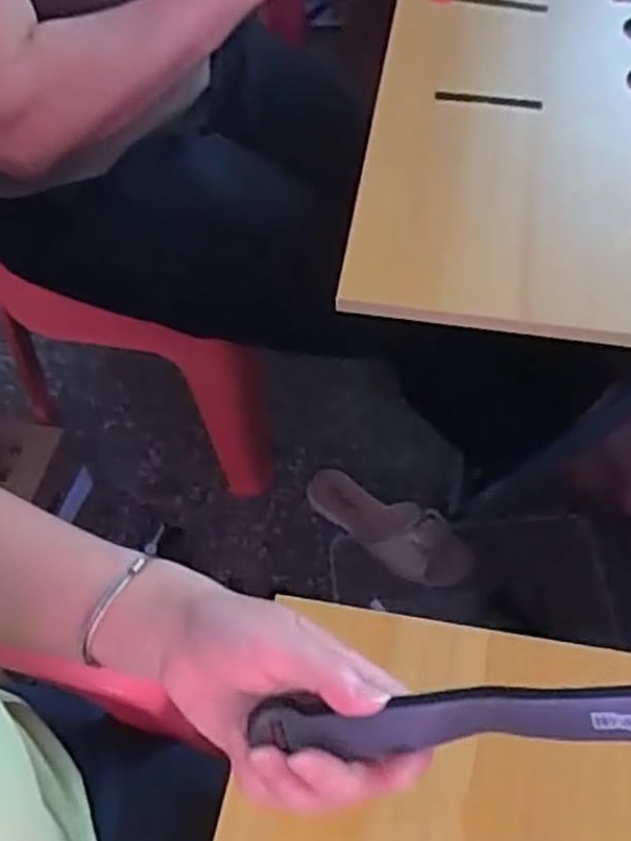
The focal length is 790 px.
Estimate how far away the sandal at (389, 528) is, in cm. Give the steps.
Edge pixels: (307, 497), (472, 568)
True size ≈ 22.4 cm
Size in the image = √((472 − 307)² + (568 − 497)²) = 180 px
Depth = focal length × true size / size in the image = 790 × 22.4 / 180 = 98.3 cm
